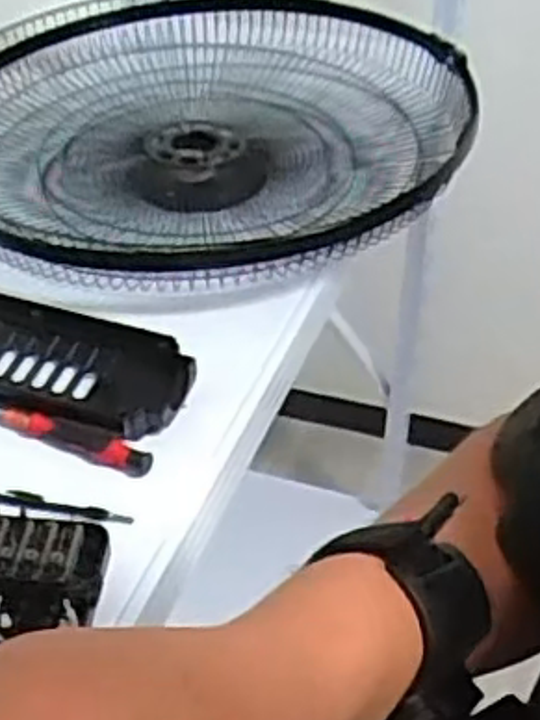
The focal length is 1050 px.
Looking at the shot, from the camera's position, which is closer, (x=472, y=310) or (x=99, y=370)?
(x=99, y=370)

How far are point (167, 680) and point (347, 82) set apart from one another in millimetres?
950

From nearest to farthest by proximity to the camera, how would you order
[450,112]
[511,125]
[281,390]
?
[281,390] → [450,112] → [511,125]

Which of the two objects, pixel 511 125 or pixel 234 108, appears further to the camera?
pixel 511 125

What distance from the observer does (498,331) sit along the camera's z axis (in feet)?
4.80

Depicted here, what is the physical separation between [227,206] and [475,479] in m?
0.61

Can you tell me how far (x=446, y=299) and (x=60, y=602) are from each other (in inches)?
35.61

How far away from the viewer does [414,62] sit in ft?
3.53

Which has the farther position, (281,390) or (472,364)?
(472,364)

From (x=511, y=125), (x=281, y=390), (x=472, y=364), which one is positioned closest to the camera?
(x=281, y=390)

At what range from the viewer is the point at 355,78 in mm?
1108

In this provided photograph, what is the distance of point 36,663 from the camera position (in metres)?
0.22

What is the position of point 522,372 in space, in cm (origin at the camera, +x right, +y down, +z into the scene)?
(35.5, 2.0, 151.6)

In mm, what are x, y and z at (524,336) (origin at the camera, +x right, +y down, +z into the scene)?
(349, -29, 1486)

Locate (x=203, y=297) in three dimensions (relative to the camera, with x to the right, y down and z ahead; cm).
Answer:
(-5.3, -4.8, 84.1)

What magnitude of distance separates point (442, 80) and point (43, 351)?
49.4 cm

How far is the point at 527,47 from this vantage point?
51.41 inches

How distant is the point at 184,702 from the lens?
22.9cm

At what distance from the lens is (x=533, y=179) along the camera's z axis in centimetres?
140.7

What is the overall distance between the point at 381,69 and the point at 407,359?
1.746 feet

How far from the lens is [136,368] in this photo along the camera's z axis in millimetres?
774

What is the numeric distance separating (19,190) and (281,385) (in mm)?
280

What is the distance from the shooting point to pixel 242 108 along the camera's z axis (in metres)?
1.07
